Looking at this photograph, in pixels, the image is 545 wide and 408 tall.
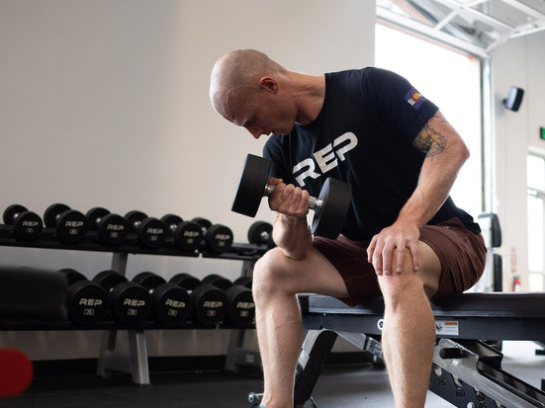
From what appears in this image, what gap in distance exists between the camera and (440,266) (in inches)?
63.8

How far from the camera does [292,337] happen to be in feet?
6.16

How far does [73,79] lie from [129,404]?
2.00m

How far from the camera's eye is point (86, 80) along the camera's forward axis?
4.16 meters

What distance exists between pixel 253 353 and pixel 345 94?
2.70m

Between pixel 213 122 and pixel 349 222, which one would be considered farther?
pixel 213 122

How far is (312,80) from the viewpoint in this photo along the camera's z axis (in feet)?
6.08

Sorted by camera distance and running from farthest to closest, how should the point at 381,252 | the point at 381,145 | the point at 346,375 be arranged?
the point at 346,375 → the point at 381,145 → the point at 381,252

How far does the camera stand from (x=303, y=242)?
71.5 inches

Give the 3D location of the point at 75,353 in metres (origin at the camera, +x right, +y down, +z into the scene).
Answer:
(-1.02, 0.79, 3.96)

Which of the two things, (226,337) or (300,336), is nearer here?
(300,336)

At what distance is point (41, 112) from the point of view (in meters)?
4.01

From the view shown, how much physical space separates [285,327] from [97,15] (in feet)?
9.48

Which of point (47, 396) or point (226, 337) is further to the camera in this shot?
point (226, 337)

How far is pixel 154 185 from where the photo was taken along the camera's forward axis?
4.34 m

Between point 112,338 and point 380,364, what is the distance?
1.66m

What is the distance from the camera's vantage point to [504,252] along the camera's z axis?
7614 mm

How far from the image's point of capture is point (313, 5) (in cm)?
501

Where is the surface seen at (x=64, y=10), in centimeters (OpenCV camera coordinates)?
(-109, -104, 414)

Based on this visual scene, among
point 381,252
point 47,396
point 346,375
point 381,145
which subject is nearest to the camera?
point 381,252

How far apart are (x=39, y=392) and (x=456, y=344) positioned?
6.91ft

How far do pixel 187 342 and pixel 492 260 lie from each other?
3.27 metres

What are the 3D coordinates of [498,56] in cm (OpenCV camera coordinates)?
(252, -165, 785)
